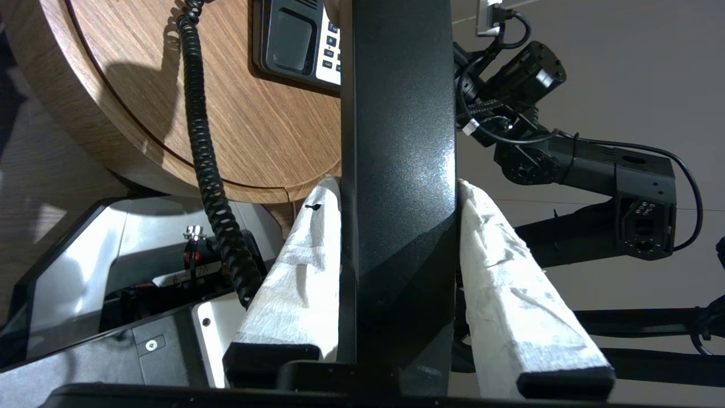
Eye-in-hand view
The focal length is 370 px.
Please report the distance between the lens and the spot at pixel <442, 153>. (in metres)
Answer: 0.110
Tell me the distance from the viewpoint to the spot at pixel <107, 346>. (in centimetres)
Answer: 41.8
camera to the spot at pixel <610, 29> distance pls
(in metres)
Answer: 0.816
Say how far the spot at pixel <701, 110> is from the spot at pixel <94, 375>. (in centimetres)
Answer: 104.9
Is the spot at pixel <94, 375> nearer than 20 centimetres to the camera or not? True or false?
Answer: false
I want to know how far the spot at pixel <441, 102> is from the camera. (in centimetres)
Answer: 11.1
